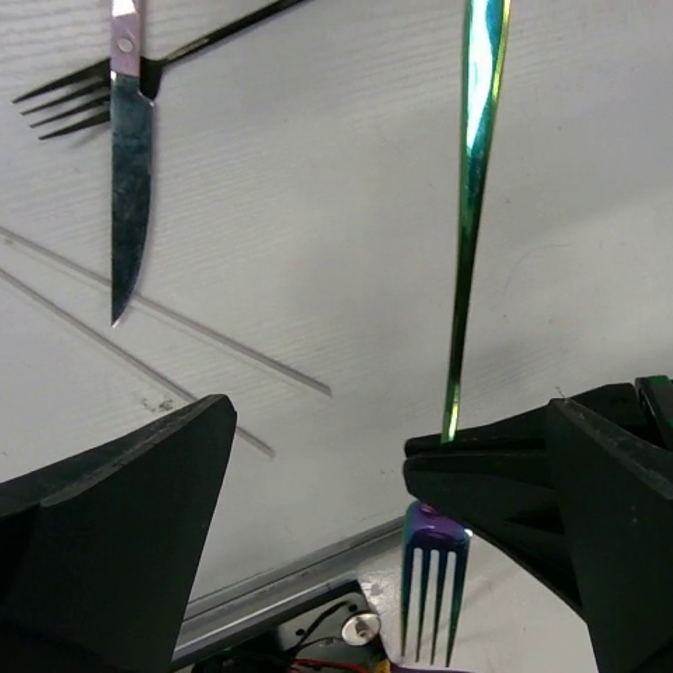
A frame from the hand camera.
### Which object has less sideways clearance from the picture's left border, the dark fork located at 87,83 or the iridescent teal fork located at 439,539?
the dark fork

### Would choosing the iridescent teal fork located at 439,539 be an error if the request was for whichever of the iridescent teal fork located at 439,539 and the dark fork located at 87,83 is further right in the image?
no

### After turning the picture upside down, would the iridescent teal fork located at 439,539 end up nearer the bottom edge than the dark fork located at 87,83?
no

